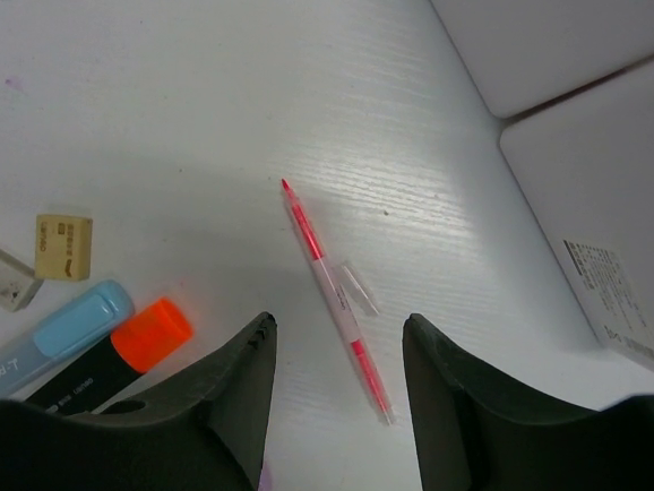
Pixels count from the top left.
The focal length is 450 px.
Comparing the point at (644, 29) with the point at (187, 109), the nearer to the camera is the point at (644, 29).
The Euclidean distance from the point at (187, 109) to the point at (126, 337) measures 11.9 cm.
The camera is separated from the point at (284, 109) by 23.1 cm.
